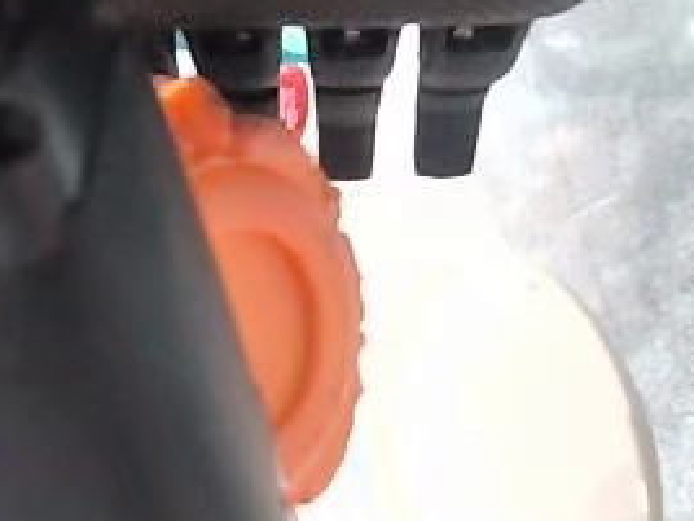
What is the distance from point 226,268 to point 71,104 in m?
0.078

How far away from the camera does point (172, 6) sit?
0.063m

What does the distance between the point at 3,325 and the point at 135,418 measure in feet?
0.042

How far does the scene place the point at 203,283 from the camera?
0.064 meters

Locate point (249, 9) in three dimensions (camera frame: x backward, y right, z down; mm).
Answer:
(-66, -9, -22)

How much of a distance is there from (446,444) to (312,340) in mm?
265

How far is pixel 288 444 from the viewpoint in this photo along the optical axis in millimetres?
122

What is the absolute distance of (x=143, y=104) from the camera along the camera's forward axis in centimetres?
5.5

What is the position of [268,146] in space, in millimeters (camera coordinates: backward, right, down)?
(-129, -13, -19)

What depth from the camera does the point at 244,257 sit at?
0.415 ft

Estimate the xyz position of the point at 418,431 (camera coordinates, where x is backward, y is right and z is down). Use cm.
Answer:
(-39.7, 3.4, 8.5)

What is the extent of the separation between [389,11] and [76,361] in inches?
1.64

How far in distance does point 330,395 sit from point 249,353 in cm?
1.5

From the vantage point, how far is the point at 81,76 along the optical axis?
48mm

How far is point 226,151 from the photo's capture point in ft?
0.407

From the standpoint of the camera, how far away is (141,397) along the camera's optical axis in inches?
2.25

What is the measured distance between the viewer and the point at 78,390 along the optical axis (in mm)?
54

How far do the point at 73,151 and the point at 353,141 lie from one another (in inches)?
4.10
